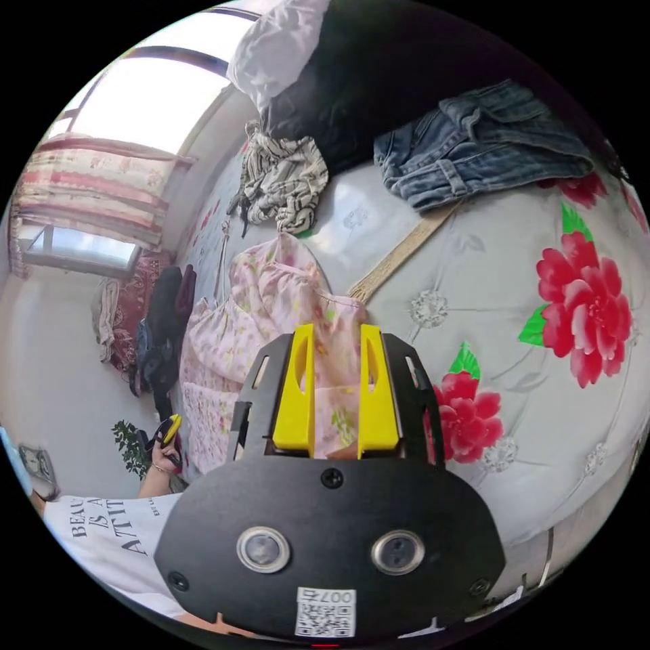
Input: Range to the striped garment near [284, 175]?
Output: About 10.8 inches
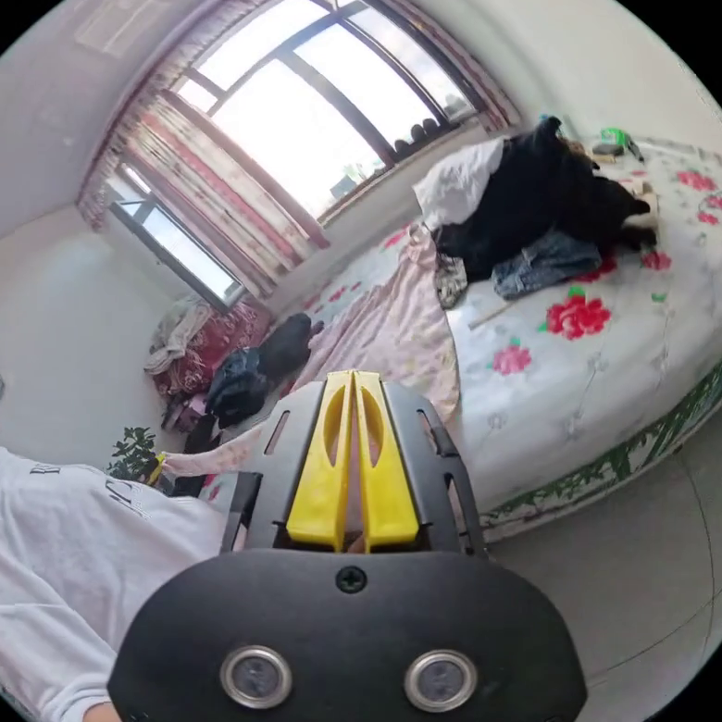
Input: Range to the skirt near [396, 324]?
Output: About 32.7 inches
